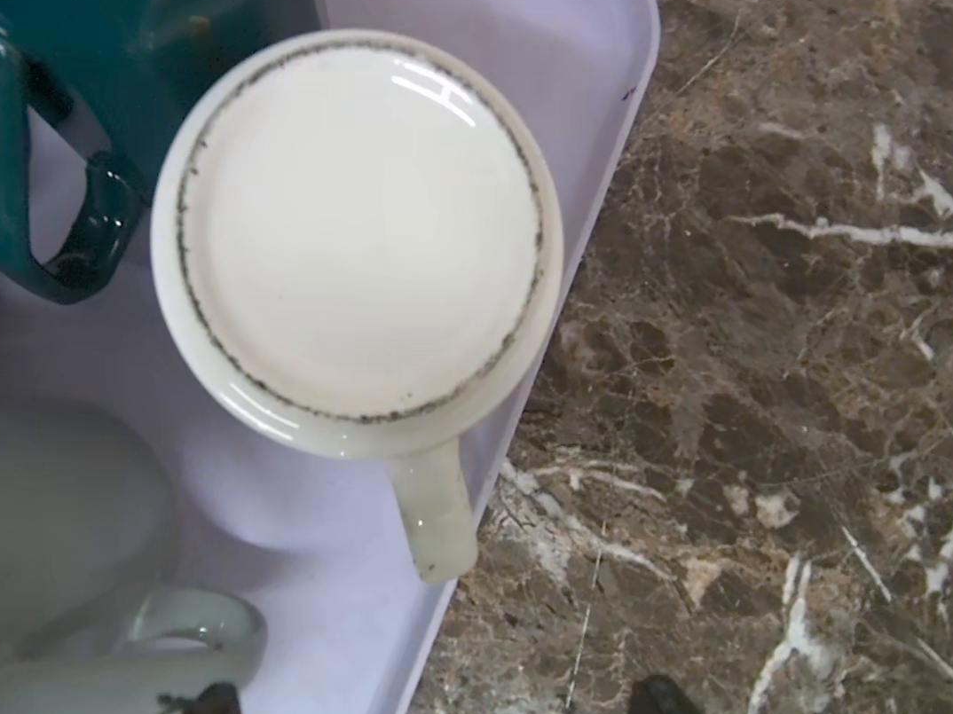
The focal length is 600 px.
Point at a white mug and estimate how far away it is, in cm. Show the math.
Pixel: (360, 231)
Opposite edges: (196, 105), (517, 384)
Span in pixels = √((517 - 196)² + (384 - 105)²) = 425 px
Real span ≈ 7.9 cm
Distance from the camera = focal length · real span / span in pixels = 600 · 7.9 / 425 = 11.2 cm
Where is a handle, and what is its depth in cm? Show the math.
Pixel: (425, 474)
Opposite edges: (403, 523), (471, 504)
Span in pixels = √((471 - 403)² + (523 - 504)²) = 71 px
Real span ≈ 1.5 cm
Distance from the camera = focal length · real span / span in pixels = 600 · 1.5 / 71 = 12.7 cm
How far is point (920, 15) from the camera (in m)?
0.231
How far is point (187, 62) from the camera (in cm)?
12.1
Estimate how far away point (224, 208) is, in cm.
11.1
